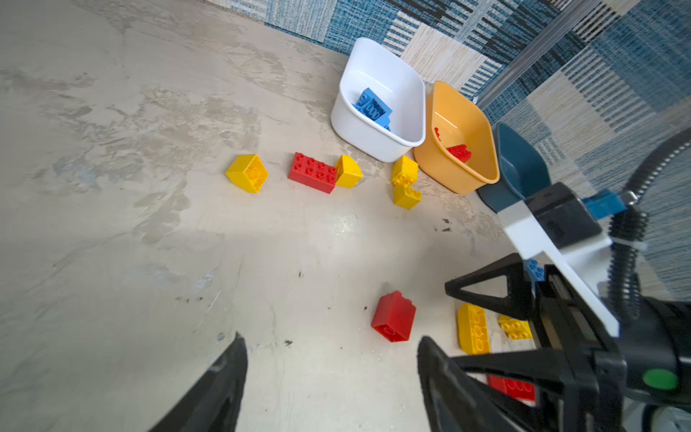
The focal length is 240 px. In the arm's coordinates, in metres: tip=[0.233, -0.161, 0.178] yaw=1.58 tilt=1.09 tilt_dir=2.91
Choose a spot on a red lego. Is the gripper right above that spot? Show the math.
Red lego: pixel (394, 315)
Spot straight below the gripper: (253, 363)
Offset right in the image: about 0.139 m
Offset up in the image: about 0.042 m
Image right, in the arm's axes = (cos(yaw), sin(yaw)) = (cos(1.58), sin(1.58)) = (-0.009, 1.000)
Image up, in the arm's axes = (-sin(yaw), cos(yaw)) = (-1.000, -0.009)
Move = offset right * image right + offset up * image up = 0.139 * (-0.009, 1.000) + 0.042 * (-1.000, -0.009) = (-0.043, 0.139) m
Goal = tip + move = (0.233, -0.161) + (-0.043, 0.139) = (0.190, -0.022) m
Length of the move = sqrt((-0.043)^2 + 0.139^2) = 0.145 m
Lined up (within 0.02 m)? 0.145 >= 0.02, so no
